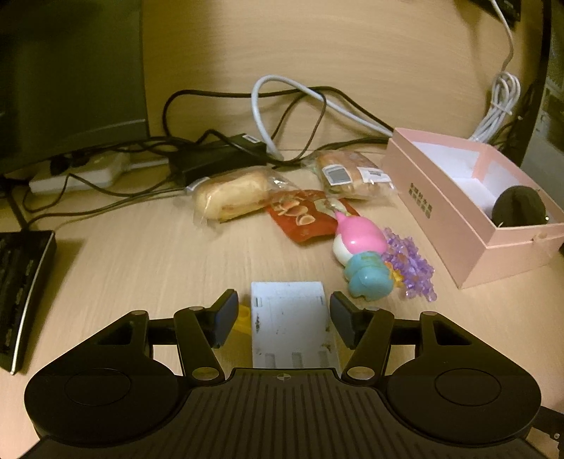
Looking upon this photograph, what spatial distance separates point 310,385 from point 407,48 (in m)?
0.354

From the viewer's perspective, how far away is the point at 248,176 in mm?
212

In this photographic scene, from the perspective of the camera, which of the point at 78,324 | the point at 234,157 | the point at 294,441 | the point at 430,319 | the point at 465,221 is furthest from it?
the point at 234,157

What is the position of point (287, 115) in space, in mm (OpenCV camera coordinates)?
(7, -138, 300)

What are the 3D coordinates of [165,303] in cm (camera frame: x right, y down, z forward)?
(-7.6, 4.7, 16.3)

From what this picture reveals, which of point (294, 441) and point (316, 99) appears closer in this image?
point (294, 441)

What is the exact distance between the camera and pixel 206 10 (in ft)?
0.684

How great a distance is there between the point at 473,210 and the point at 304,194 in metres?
0.144

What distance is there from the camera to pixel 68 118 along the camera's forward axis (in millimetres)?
155

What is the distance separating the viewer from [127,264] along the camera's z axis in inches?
7.31

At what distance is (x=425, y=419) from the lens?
0.134 feet

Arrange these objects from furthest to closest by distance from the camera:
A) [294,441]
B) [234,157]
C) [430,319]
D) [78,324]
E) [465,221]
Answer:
[234,157] → [465,221] → [78,324] → [430,319] → [294,441]

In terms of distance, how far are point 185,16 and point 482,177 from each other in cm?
43.2

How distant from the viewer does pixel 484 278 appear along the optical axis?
0.173 m

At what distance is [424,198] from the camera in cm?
22.4

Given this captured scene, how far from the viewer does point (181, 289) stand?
172 millimetres

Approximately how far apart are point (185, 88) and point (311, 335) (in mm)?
284

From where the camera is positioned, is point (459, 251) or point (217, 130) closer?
point (459, 251)

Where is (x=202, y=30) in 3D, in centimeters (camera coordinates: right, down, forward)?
(-8.6, -21.8, 22.4)

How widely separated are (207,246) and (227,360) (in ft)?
0.312

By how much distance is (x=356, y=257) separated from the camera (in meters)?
0.171

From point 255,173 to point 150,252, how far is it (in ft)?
0.347

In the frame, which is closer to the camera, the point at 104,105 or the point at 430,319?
the point at 430,319
